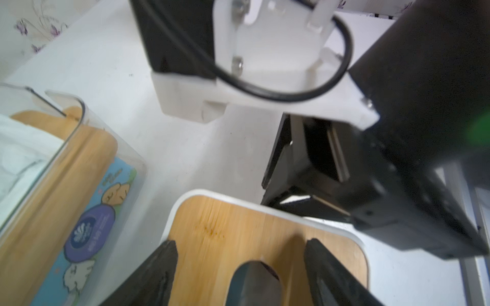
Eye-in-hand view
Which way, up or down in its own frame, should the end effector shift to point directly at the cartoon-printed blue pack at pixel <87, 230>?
In the tool frame, pointing straight at the cartoon-printed blue pack at pixel <87, 230> requires the gripper to move down.
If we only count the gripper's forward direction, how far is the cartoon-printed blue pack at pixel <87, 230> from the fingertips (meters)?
Roughly 0.048 m.
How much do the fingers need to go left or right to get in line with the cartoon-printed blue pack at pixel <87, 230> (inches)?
5.6 in to the left to line up with the cartoon-printed blue pack at pixel <87, 230>.
